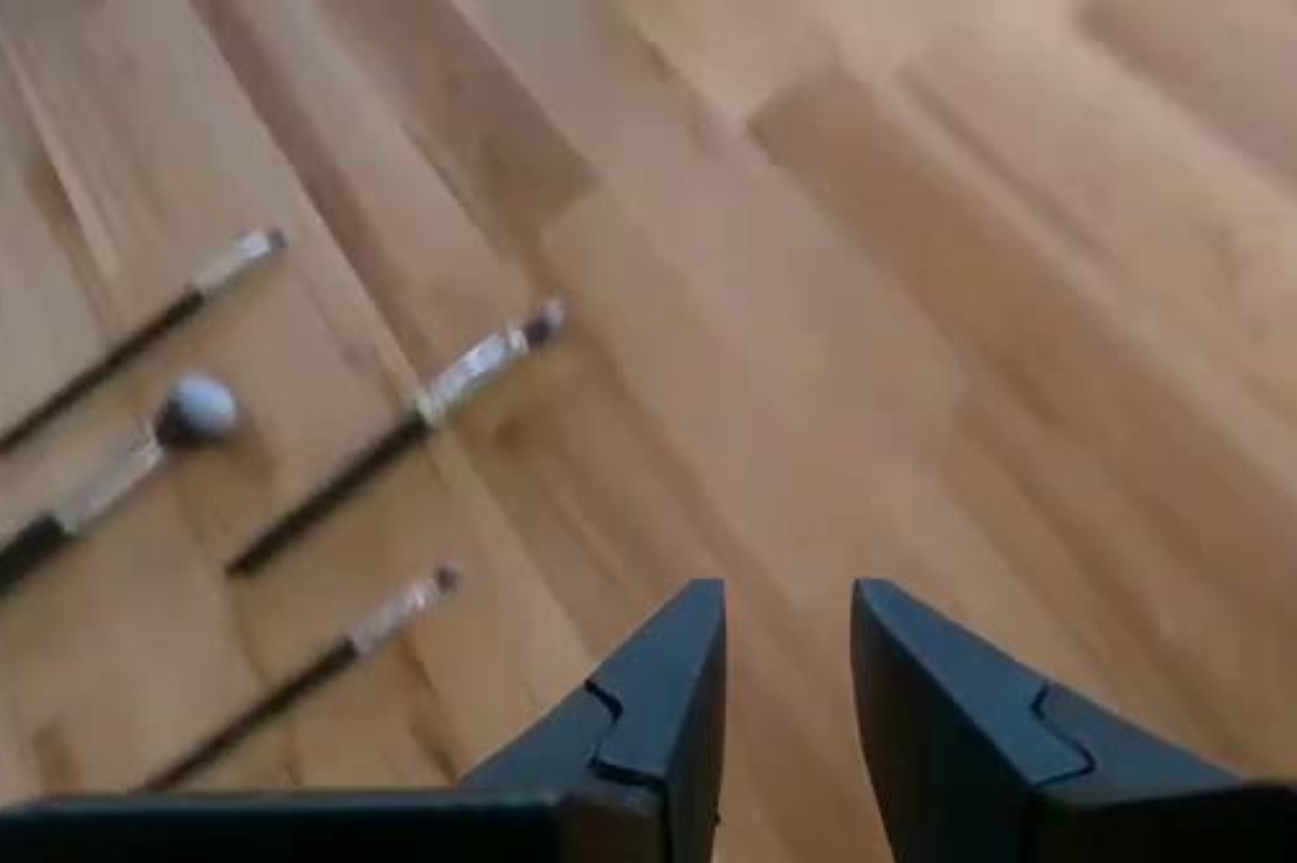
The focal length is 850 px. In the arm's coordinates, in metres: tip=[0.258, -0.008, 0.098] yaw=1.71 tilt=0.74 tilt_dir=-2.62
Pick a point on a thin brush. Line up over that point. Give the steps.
Thin brush: pixel (512, 344)
Spot straight below the gripper: (901, 675)
Error right in the picture ≈ -0.113 m
Error up in the picture ≈ 0.103 m
Picture right, in the arm's axes = (cos(yaw), sin(yaw)) = (cos(1.71), sin(1.71)) = (-0.139, 0.990)
Picture up, in the arm's axes = (-sin(yaw), cos(yaw)) = (-0.990, -0.139)
Move = error right · picture right + error up · picture up = -0.113 · (-0.139, 0.990) + 0.103 · (-0.990, -0.139) = (-0.086, -0.126) m
Goal = tip + move = (0.258, -0.008) + (-0.086, -0.126) = (0.172, -0.134) m
Length of the move = √((-0.086)² + (-0.126)²) = 0.153 m
Already lined up (within 0.02 m)? 0.153 ≥ 0.02, so no
